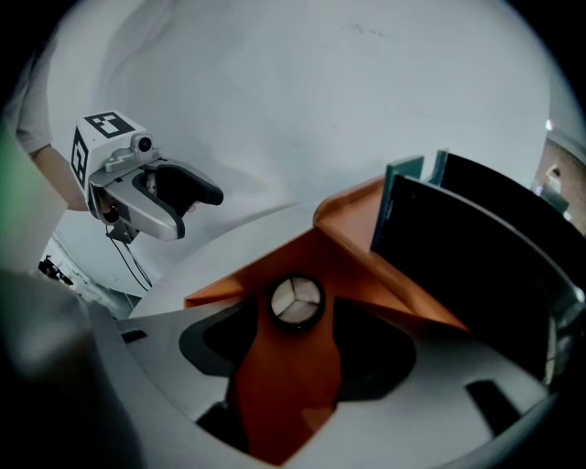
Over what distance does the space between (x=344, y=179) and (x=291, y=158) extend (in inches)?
4.78

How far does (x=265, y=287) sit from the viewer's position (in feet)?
0.397

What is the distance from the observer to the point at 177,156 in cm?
21.8

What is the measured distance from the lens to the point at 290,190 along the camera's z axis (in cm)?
29.0

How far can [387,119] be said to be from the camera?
193mm

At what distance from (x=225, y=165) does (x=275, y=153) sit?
0.102m

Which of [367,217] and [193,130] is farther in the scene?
[193,130]

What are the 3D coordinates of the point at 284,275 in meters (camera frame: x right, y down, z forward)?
(-0.009, 0.042, 0.125)

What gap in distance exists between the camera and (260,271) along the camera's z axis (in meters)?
0.107

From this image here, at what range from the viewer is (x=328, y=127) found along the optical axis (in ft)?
0.695

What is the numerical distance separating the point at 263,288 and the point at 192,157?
290 mm

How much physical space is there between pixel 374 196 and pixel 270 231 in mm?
161

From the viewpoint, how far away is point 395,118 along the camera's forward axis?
0.190 m

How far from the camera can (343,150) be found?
239 mm

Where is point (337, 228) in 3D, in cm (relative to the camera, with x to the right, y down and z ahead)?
(3.0, -0.1, 9.4)

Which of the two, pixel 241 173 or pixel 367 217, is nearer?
pixel 367 217

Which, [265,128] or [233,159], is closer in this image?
[265,128]
